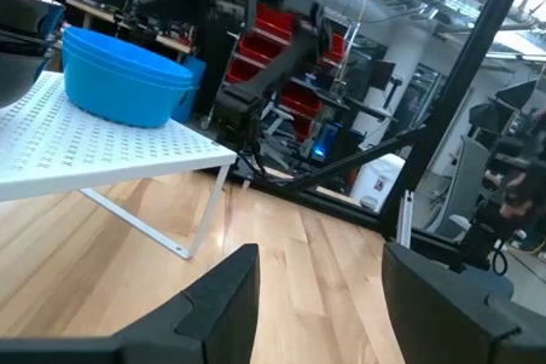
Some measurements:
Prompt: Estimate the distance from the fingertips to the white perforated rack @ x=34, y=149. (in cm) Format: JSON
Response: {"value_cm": 22.2}

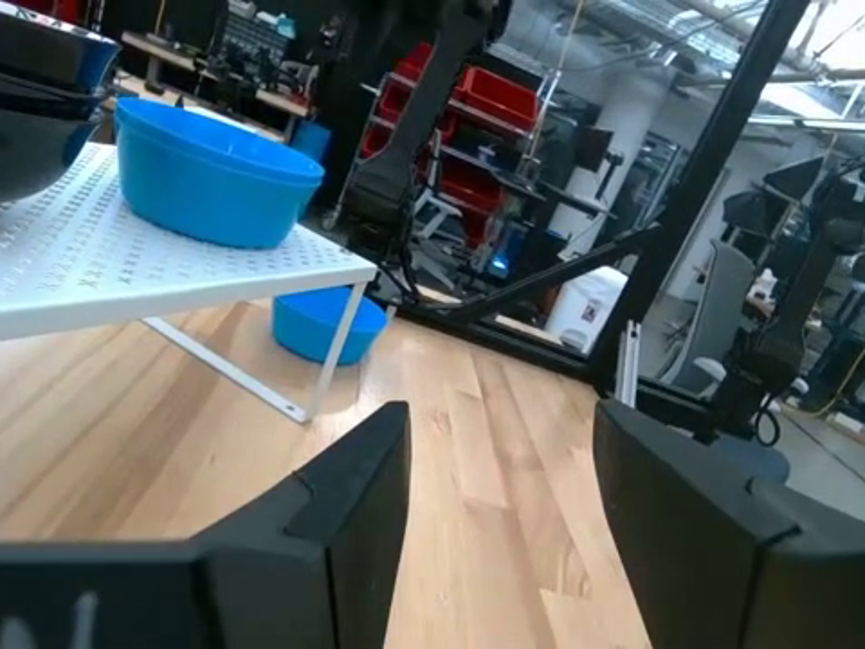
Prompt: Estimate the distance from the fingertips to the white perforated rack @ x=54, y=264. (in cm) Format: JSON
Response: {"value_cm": 21.5}

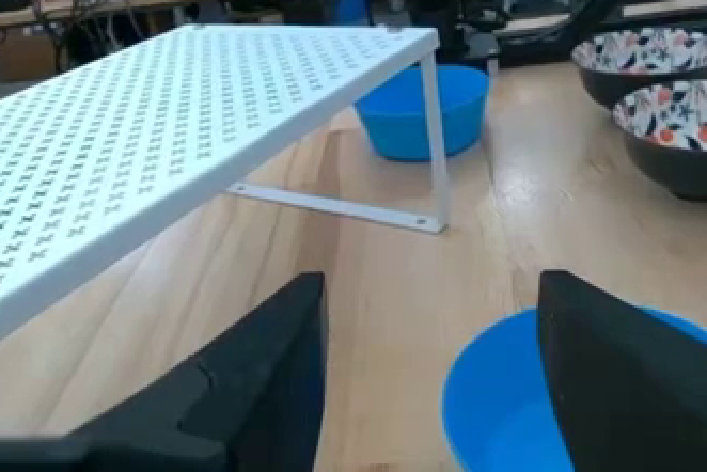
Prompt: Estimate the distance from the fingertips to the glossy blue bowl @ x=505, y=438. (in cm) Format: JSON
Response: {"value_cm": 21.0}

